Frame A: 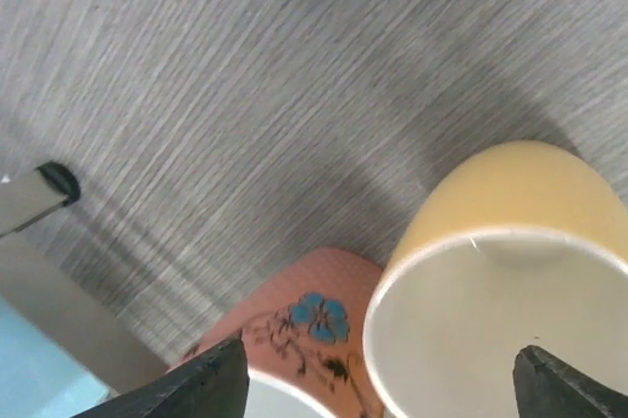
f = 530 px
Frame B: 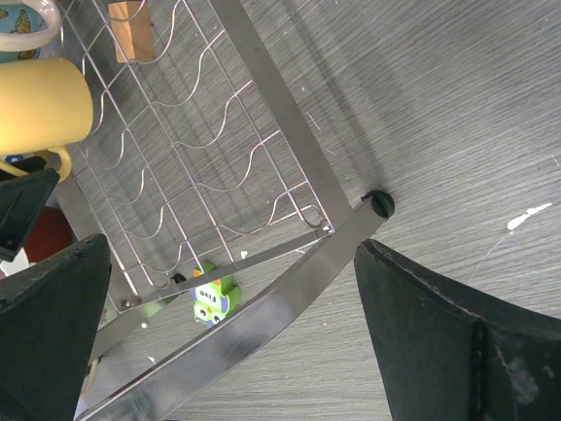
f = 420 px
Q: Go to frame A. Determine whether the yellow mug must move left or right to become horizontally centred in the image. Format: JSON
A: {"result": "left"}
